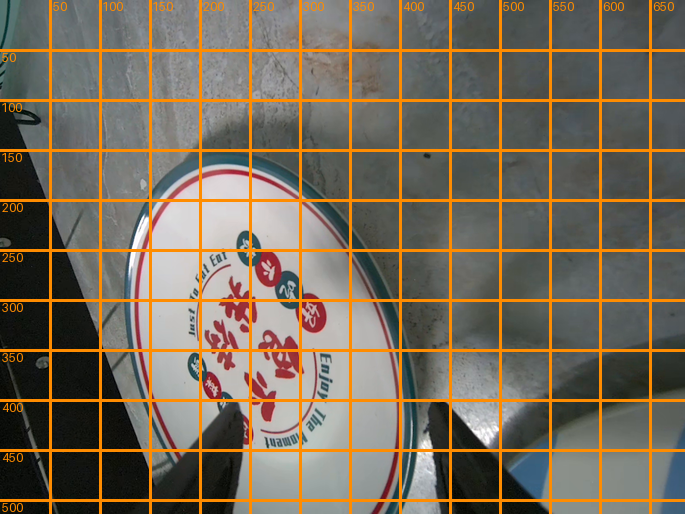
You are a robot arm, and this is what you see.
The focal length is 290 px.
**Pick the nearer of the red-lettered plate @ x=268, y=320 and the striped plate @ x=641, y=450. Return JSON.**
{"estimate": "striped plate"}

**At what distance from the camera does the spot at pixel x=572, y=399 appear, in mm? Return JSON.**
{"estimate_mm": 103}

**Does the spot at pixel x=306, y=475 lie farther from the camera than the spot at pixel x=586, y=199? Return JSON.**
{"estimate": true}

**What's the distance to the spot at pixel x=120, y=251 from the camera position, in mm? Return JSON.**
{"estimate_mm": 226}

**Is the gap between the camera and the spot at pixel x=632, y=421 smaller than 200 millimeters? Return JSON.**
{"estimate": true}

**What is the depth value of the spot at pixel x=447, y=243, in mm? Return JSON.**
{"estimate_mm": 115}

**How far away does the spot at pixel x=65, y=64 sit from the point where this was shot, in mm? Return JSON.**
{"estimate_mm": 240}

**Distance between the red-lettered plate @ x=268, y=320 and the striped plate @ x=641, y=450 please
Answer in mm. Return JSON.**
{"estimate_mm": 143}

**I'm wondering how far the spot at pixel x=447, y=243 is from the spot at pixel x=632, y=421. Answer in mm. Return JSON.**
{"estimate_mm": 71}

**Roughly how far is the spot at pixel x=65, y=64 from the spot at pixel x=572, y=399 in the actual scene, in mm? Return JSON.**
{"estimate_mm": 405}

